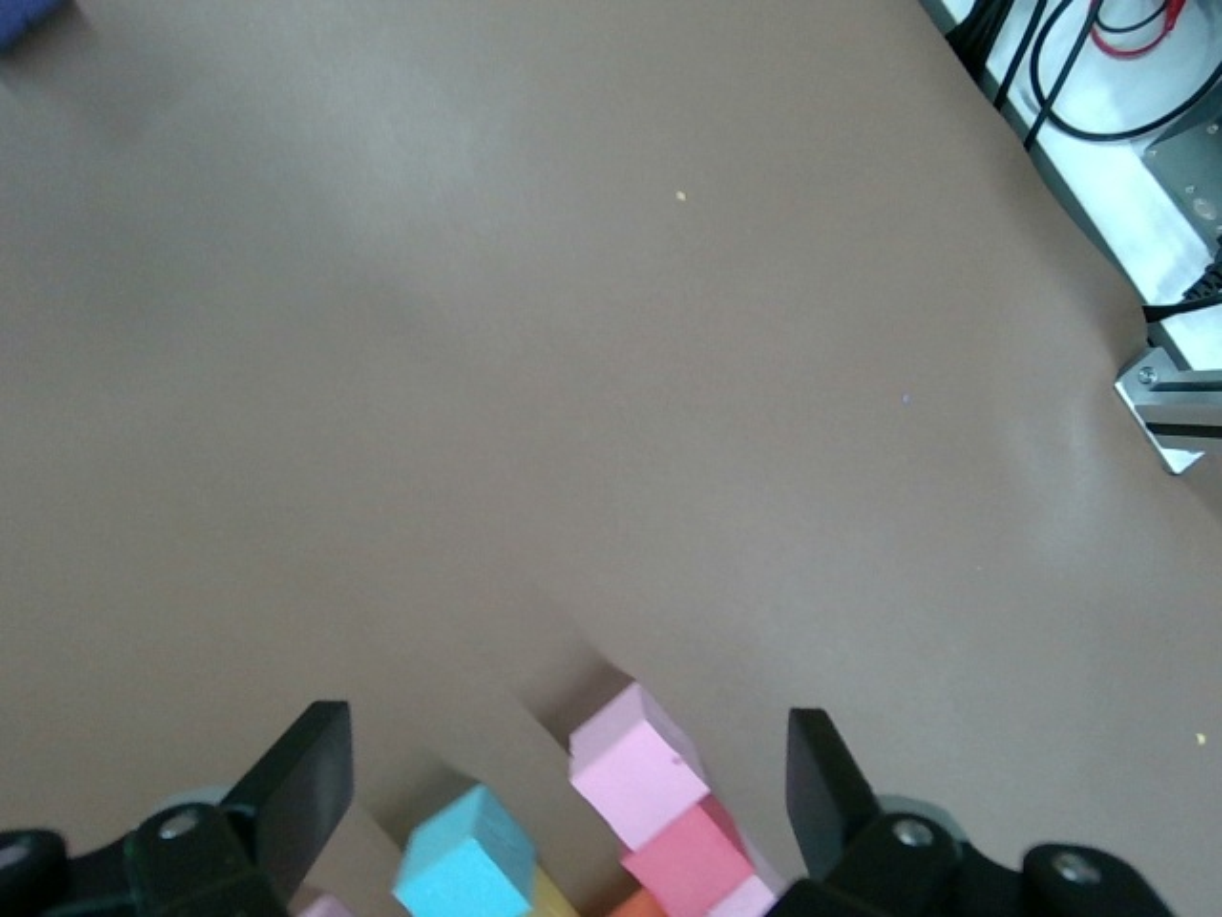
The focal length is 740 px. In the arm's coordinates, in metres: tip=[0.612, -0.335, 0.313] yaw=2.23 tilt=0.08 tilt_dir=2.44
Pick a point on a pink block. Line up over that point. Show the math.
Pink block: at (634, 765)
Where the gripper would land: (561, 529)
Gap right in the image ≈ 0.038 m
Gap up in the image ≈ -0.132 m
Image right, in the arm's axes = (cos(yaw), sin(yaw)) = (cos(2.23), sin(2.23)) = (-0.612, 0.790)
Image up, in the arm's axes = (-sin(yaw), cos(yaw)) = (-0.790, -0.612)
Move = gap right × image right + gap up × image up = 0.038 × (-0.612, 0.790) + (-0.132) × (-0.790, -0.612) = (0.081, 0.111) m
New position = tip + move = (0.612, -0.335) + (0.081, 0.111) = (0.693, -0.224) m
Length of the move = √(0.081² + 0.111²) = 0.137 m
Lined up already (within 0.02 m)? 0.137 ≥ 0.02, so no
